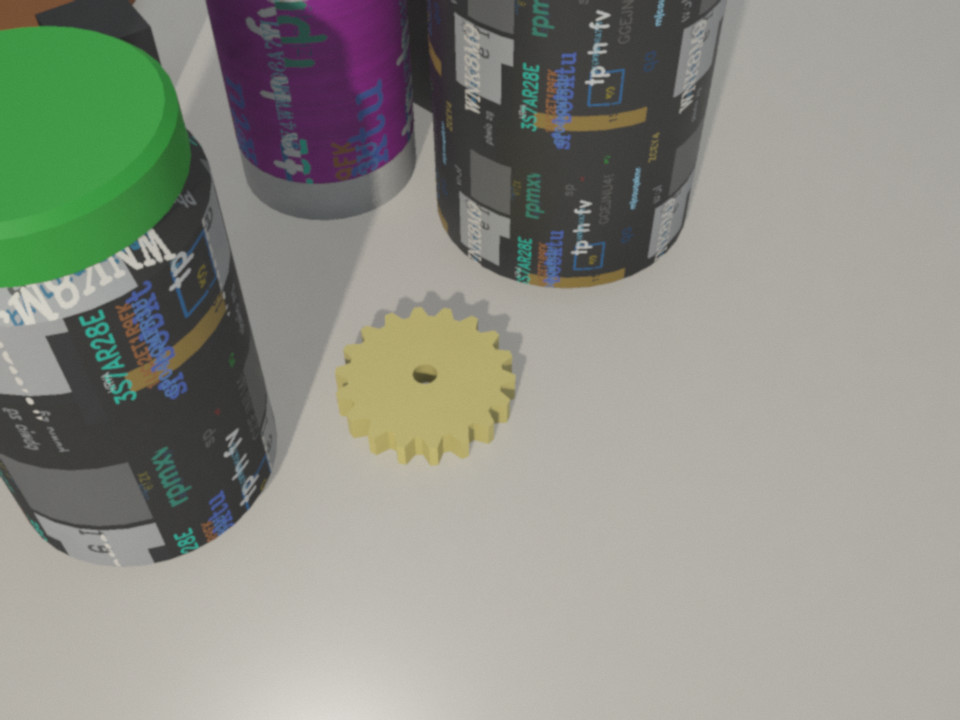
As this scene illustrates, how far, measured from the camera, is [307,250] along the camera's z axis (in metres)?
0.33

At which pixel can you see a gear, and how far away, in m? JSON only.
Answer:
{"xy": [435, 407], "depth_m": 0.286}

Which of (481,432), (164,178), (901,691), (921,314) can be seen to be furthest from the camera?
(921,314)

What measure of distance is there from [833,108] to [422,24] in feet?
0.47

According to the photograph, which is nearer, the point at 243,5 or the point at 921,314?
the point at 243,5

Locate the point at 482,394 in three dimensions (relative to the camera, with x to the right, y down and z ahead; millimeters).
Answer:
(1, 9, 289)

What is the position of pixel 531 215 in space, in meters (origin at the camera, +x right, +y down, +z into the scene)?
(0.014, -0.039, 0.295)

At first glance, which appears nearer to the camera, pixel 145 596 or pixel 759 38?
pixel 145 596

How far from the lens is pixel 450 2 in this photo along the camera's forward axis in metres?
0.26

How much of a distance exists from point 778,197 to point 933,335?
0.07 m

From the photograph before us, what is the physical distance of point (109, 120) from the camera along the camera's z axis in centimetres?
19.7

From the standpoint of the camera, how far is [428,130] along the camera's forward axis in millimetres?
369

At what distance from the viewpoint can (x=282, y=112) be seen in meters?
0.31

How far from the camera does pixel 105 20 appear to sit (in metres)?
0.36

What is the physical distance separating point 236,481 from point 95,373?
5.9cm

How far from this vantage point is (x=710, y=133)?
1.204 ft

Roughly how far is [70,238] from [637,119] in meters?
0.14

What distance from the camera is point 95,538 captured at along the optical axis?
250mm
